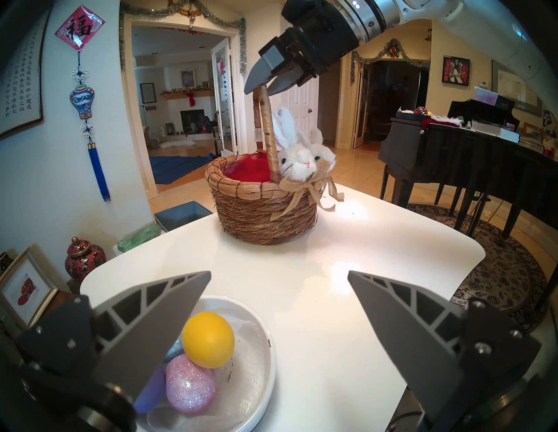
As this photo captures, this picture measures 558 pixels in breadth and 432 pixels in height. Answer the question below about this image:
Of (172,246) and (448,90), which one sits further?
(448,90)

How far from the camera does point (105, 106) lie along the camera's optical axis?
973mm

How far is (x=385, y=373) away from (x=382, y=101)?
209.60 inches

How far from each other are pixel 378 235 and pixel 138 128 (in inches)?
108.87

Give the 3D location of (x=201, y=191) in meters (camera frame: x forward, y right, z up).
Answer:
(2.769, -1.026, 0.337)

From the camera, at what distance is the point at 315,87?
348.2cm

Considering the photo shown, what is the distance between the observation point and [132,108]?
6.812 ft

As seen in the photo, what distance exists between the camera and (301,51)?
0.254 meters

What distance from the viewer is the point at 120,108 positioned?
3.429 ft

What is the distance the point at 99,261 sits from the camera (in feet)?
3.077

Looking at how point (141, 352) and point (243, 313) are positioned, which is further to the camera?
point (243, 313)

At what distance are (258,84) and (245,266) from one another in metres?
0.270

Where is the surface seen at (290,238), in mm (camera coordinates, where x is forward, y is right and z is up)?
(385, 22, -39)

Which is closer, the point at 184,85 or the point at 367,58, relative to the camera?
the point at 367,58

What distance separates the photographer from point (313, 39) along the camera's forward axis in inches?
9.88

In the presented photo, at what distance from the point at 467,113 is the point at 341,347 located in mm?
1647

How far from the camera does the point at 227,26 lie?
7.981 feet

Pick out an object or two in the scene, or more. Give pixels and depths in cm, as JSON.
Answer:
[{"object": "shallow white bowl", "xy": [266, 362], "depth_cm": 16.9}, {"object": "yellow egg", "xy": [208, 339], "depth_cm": 14.9}, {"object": "black piano", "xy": [452, 157], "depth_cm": 96.4}, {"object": "purple egg", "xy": [149, 395], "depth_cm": 11.8}, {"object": "pink glitter egg", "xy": [190, 383], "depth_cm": 13.9}]
